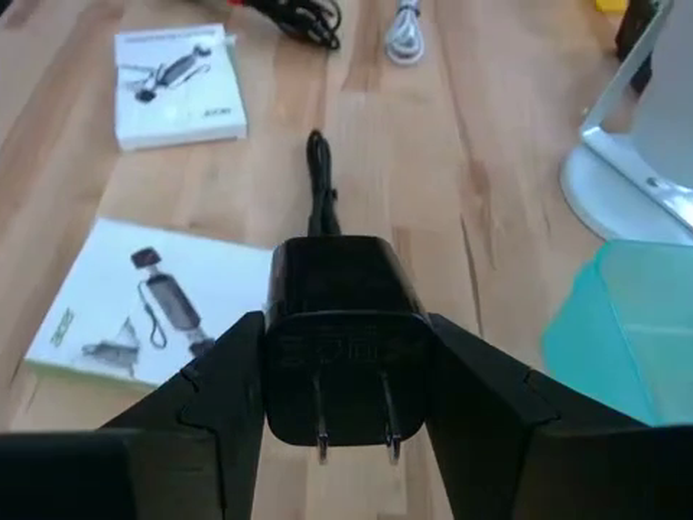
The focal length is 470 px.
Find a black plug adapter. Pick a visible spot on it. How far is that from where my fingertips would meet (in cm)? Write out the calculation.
Where the fingertips would meet: at (350, 337), depth: about 10.9 cm
Black plug adapter: at (347, 341), depth: about 8.5 cm
Forward = object depth - fingertip depth = 8.5 - 10.9 = -2.4 cm
Right of the fingertips: about -0.3 cm
Down from the fingertips: about -0.3 cm
Straight-line distance = sqrt(forward^2 + right^2 + down^2) = sqrt((-2.4)^2 + (-0.3)^2 + (-0.3)^2) = 2.4 cm
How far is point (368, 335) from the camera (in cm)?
8.5
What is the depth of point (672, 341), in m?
0.251
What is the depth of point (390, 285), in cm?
9.4
